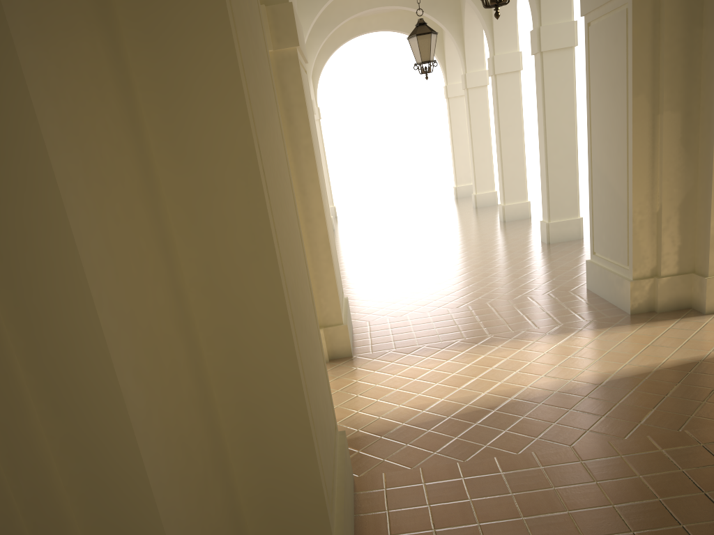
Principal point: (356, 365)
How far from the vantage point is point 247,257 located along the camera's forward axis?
2.87 metres

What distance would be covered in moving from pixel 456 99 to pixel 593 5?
15719mm

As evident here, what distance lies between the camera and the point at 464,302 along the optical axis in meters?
9.30

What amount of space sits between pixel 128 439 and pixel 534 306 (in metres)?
7.31

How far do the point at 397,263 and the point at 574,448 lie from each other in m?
8.72

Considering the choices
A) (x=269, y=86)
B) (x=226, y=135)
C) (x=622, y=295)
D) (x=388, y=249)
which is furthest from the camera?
(x=388, y=249)

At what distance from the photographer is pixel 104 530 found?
2.21 meters

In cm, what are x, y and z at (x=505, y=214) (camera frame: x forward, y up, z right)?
(1604, 394, 391)

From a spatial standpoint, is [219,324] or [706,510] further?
[706,510]

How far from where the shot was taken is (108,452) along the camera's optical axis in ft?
6.89

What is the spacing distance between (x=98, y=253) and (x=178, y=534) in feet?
3.56

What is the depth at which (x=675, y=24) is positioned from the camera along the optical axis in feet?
21.2

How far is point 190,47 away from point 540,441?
12.5 feet

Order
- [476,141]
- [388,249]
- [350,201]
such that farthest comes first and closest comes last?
1. [350,201]
2. [476,141]
3. [388,249]

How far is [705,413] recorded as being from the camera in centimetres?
501

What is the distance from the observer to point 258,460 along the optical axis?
324cm

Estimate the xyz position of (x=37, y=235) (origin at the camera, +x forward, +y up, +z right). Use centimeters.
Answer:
(185, 39, -97)

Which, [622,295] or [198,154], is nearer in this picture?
[198,154]

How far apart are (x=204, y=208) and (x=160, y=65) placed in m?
0.61

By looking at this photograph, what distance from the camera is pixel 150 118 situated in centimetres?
266

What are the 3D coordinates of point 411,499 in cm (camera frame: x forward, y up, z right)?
(449, -99, 40)

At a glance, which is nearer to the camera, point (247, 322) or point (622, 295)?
point (247, 322)

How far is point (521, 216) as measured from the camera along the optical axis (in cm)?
1604
